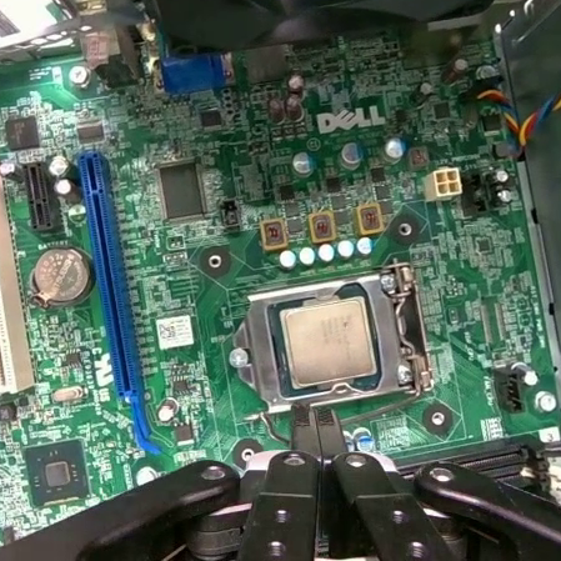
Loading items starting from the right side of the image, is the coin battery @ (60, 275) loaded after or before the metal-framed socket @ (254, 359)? After
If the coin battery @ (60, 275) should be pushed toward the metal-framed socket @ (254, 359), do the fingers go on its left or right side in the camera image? Left
